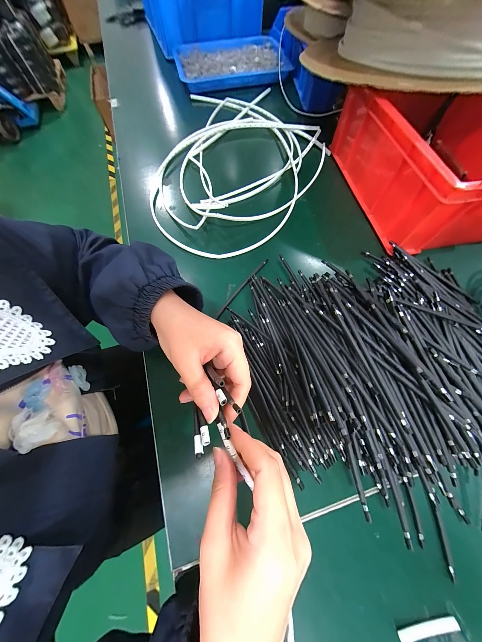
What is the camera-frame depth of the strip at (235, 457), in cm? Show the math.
Edges: (219, 422), (252, 491)
True size across the line of sight ≈ 6.5 cm
Size in the image = sqrt((252 - 219)^2 + (491 - 422)^2) = 76 px
Focal length ≈ 200 px
Distance from the camera = focal length * true size / size in the image = 200 * 6.5 / 76 = 17.1 cm
